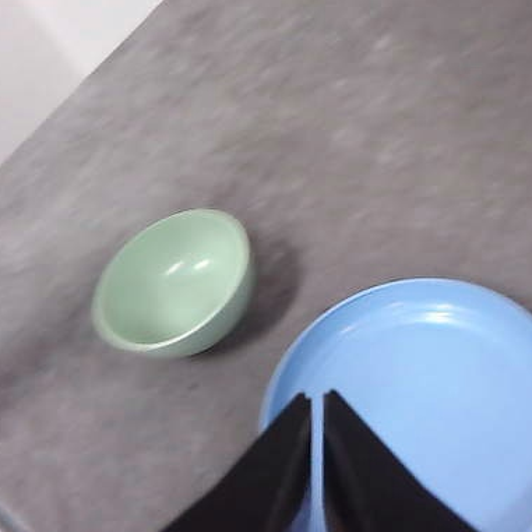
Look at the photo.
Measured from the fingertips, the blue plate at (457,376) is 31.9cm away.
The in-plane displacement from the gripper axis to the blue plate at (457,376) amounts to 9.6cm right and 15.3cm down.
